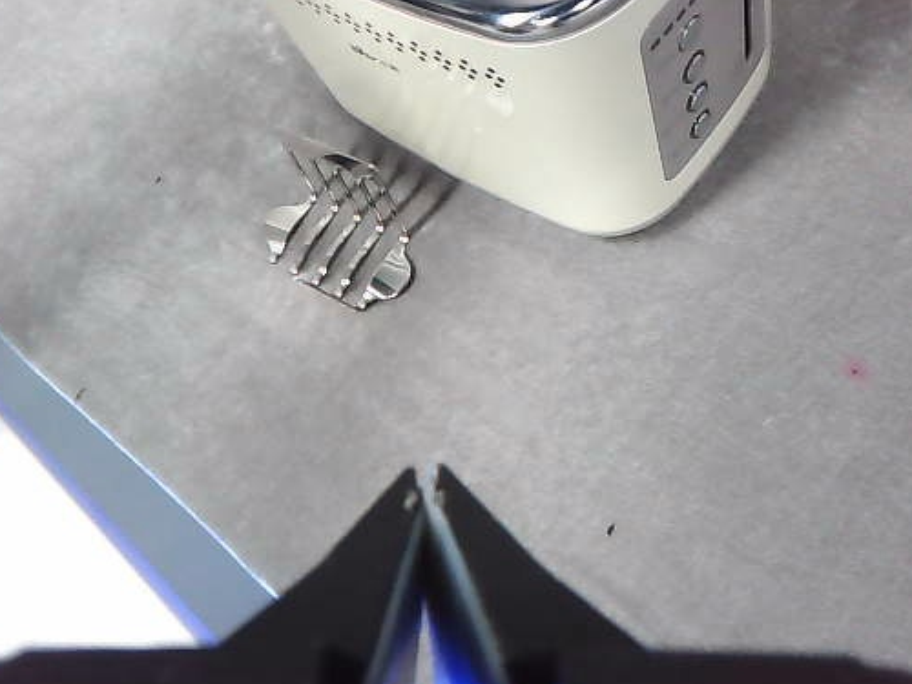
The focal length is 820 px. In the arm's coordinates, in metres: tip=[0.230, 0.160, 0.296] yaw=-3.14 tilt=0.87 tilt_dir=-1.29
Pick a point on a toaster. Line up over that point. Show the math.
Toaster: at (568, 57)
Where the gripper would land: (616, 666)
Offset right in the image ≈ 0.015 m (measured parallel to the ground, though from here the point appears left of the landing spot)
Offset up in the image ≈ 0.193 m
Image right, in the arm's axes = (cos(yaw), sin(yaw)) = (cos(-3.14), sin(-3.14)) = (-1.000, -0.002)
Image up, in the arm's axes = (-sin(yaw), cos(yaw)) = (0.002, -1.000)
Move = offset right · image right + offset up · image up = 0.015 · (-1.000, -0.002) + 0.193 · (0.002, -1.000) = (-0.015, -0.193) m
Target = tip + move = (0.230, 0.160) + (-0.015, -0.193) = (0.215, -0.033) m
Distance to move = √((-0.015)² + (-0.193)²) = 0.194 m
Lined up already (within 0.02 m)? 0.194 ≥ 0.02, so no
